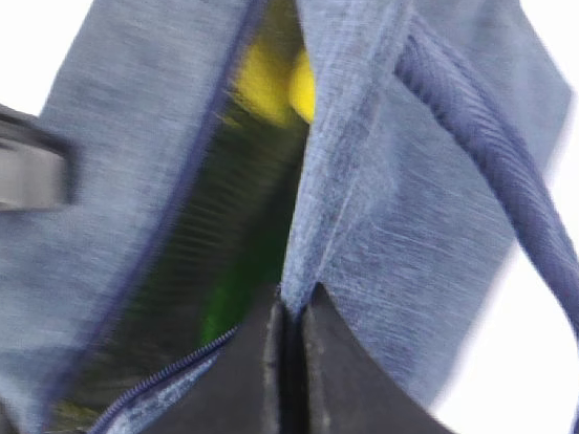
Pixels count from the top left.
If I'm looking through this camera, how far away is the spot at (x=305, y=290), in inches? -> approximately 4.3 in
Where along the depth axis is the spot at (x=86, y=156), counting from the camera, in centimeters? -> approximately 15.9 cm
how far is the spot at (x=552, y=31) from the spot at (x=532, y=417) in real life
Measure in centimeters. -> approximately 18.4 cm
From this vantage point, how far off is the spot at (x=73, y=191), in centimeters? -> approximately 16.3 cm
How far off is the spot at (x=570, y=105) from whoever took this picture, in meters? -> approximately 0.239 m
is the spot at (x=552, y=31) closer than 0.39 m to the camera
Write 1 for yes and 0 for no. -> 1
